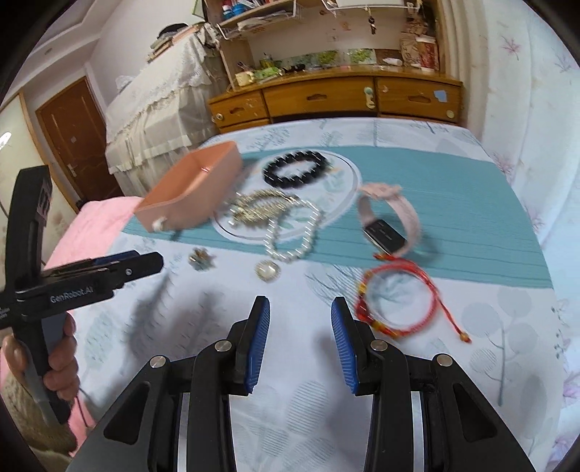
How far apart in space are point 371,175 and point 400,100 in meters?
0.682

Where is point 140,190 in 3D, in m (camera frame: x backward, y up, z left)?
(-1.561, 0.524, 1.415)

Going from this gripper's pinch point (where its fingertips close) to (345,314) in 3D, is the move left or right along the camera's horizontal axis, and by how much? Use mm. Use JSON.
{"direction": "right", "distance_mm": 21}

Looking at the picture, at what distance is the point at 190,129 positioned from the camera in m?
1.007

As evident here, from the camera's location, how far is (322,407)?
119mm

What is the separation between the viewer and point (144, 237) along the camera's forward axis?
30.1 centimetres

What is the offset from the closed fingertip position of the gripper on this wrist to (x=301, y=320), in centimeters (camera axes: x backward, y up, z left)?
(-3.5, -1.7, 0.0)

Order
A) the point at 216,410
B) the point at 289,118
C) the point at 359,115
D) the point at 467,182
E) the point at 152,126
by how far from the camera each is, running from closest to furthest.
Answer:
the point at 216,410 → the point at 467,182 → the point at 359,115 → the point at 289,118 → the point at 152,126

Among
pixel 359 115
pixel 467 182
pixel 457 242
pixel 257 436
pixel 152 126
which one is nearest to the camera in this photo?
pixel 257 436

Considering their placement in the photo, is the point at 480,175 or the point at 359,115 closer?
the point at 480,175

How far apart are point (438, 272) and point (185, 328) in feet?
0.752

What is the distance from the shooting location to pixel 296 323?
0.164 metres

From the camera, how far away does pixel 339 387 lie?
126 millimetres

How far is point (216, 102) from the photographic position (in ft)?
2.973

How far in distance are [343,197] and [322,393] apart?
0.199 m

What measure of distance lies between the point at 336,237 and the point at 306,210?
0.180ft

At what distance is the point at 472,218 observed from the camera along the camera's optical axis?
7.32 inches

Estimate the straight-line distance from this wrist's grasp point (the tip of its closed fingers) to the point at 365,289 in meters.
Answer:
0.057

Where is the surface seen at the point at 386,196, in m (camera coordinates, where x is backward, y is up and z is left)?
(-0.150, 0.039, -0.063)

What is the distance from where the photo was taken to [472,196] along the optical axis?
0.205m

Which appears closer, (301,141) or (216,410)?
(216,410)

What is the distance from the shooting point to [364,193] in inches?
6.80

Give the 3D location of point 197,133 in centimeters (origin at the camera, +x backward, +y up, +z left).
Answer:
(-105.0, 66.3, 58.1)

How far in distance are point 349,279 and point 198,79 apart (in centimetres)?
136.3

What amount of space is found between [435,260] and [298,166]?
232 millimetres

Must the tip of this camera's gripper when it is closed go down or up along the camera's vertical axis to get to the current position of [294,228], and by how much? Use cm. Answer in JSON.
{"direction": "up", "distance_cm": 5.9}

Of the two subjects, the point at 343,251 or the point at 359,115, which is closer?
the point at 343,251
